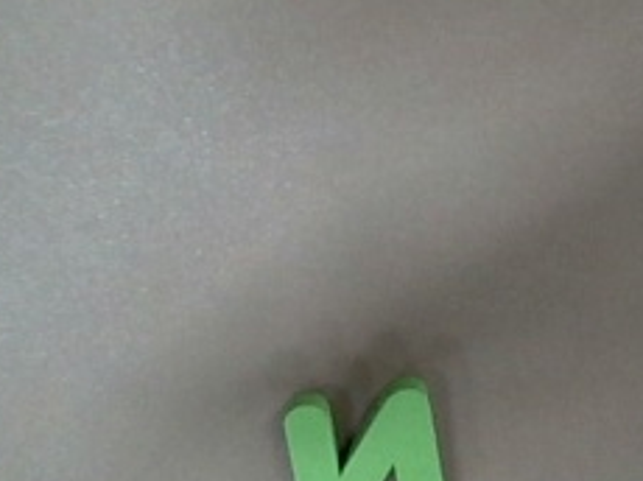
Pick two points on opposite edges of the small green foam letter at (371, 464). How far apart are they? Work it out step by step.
Actual size: about 2.9 cm
Edge pixels: (296, 477), (436, 454)
Apparent size = sqrt((436 - 296)^2 + (477 - 454)^2) = 142 px
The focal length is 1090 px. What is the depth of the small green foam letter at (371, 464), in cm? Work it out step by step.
Distance from the camera = focal length * actual size / apparent size = 1090 * 2.9 / 142 = 22.3 cm
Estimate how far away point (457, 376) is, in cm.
22.5
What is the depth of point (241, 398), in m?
0.224
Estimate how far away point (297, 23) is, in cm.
21.4
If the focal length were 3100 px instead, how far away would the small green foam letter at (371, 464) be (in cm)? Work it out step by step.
Distance from the camera = focal length * actual size / apparent size = 3100 * 2.9 / 142 = 63.3 cm
